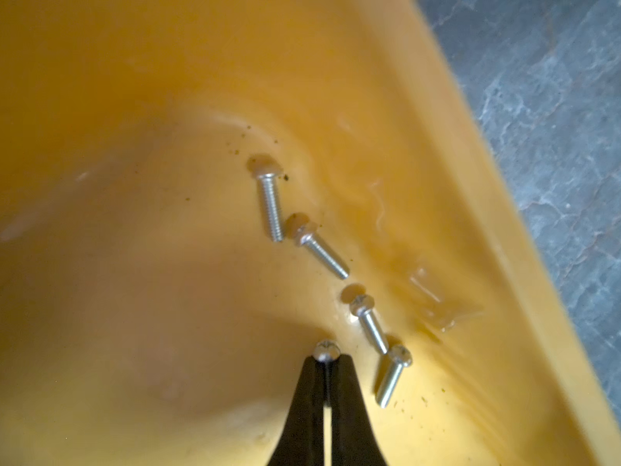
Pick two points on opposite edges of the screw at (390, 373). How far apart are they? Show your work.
Actual size: about 2.3 cm
Edge pixels: (375, 399), (405, 348)
Size in pixels = sqrt((405 - 375)^2 + (399 - 348)^2) = 59 px
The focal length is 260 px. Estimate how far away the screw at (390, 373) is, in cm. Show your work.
Depth = focal length * actual size / size in pixels = 260 * 2.3 / 59 = 10.1 cm
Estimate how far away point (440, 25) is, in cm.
9.4
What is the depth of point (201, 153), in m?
0.085
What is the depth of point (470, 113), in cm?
10.0
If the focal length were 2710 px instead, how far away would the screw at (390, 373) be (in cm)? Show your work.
Depth = focal length * actual size / size in pixels = 2710 * 2.3 / 59 = 105.6 cm
